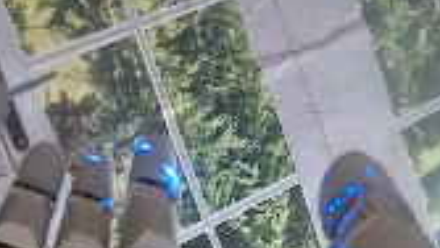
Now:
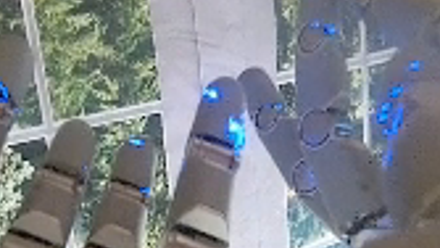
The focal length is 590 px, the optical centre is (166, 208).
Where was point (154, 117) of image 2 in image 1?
[294, 189]
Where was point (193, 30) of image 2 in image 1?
[312, 103]
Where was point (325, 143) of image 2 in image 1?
moved
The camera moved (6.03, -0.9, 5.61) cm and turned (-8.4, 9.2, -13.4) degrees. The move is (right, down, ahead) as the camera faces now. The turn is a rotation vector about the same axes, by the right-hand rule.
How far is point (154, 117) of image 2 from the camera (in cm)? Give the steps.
Match in image 1: (294, 189)
Lens distortion: small, but non-square pixels can throw off triangulation
Depth by eye: about 59.0 cm
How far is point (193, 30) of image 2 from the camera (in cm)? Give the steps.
Match in image 1: (312, 103)
Lens distortion: small, but non-square pixels can throw off triangulation
Depth by eye: about 58.8 cm
